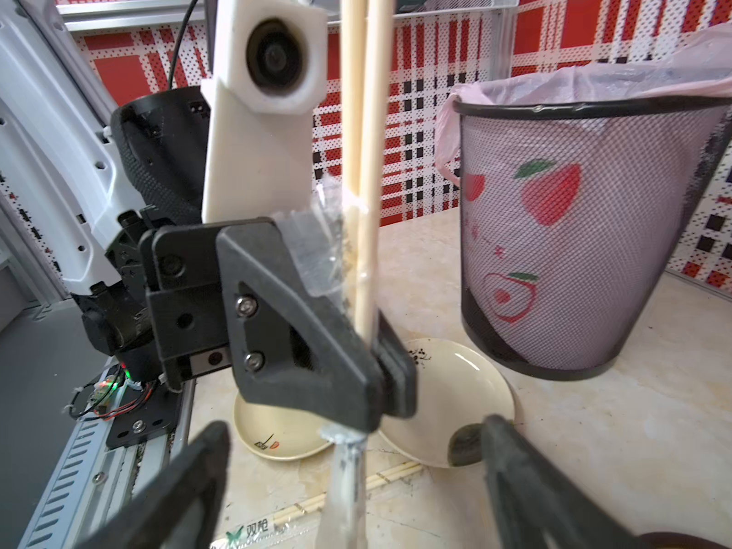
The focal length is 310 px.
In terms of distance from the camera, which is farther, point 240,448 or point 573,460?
point 240,448

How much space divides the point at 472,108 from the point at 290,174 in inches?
8.40

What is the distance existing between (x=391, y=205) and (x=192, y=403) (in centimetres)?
59.3

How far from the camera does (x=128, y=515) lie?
63 millimetres

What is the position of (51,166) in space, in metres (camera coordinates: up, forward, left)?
(0.089, 0.257, 0.279)

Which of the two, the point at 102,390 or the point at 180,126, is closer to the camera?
the point at 180,126

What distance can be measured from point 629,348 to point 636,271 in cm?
15.3

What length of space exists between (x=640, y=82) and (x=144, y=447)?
65.7 centimetres

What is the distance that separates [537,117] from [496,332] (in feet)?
0.744

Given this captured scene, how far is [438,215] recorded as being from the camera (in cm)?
78.4

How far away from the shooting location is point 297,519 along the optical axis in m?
0.265

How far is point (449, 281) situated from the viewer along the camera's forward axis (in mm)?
543

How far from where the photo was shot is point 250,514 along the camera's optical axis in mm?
270

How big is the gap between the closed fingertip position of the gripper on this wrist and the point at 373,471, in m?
0.233

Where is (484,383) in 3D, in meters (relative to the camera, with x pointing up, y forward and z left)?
(-0.114, 0.353, -0.132)

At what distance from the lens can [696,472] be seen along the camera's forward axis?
278 millimetres

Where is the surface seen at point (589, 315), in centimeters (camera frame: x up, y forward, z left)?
(-3.8, 31.5, -22.0)

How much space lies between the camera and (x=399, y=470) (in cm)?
29.3

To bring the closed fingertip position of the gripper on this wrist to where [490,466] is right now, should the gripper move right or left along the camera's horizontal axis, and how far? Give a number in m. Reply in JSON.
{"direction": "right", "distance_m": 0.043}

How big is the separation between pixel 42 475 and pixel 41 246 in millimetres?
447

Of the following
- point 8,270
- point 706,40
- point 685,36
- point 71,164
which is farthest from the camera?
point 8,270

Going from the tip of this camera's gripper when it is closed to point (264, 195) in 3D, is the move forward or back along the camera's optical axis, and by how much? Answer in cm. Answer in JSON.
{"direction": "forward", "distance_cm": 3.4}

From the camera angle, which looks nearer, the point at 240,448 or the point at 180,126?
the point at 180,126

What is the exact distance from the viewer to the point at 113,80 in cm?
49.4

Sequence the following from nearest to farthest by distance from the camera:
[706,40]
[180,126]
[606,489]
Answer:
[180,126] < [606,489] < [706,40]

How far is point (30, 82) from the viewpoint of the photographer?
202 mm

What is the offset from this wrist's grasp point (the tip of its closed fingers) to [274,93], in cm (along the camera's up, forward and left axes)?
(11.0, 1.3, 2.9)
